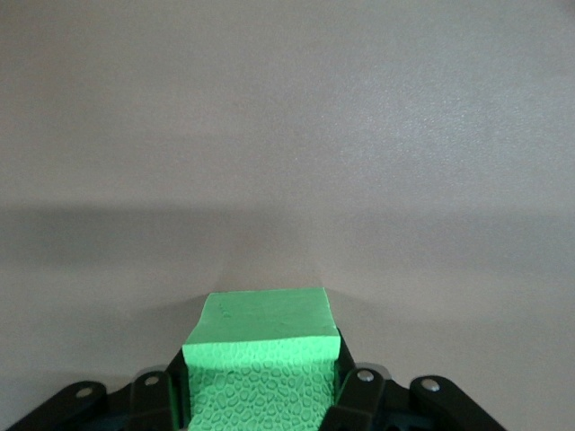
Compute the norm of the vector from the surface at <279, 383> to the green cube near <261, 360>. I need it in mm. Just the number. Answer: 11
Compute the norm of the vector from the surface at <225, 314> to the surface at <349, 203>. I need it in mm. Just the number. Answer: 81
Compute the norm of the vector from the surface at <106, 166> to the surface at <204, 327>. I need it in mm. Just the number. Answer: 97
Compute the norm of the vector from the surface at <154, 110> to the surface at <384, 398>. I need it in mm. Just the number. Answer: 158
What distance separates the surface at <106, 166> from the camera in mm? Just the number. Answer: 173
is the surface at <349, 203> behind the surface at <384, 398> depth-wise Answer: Yes.
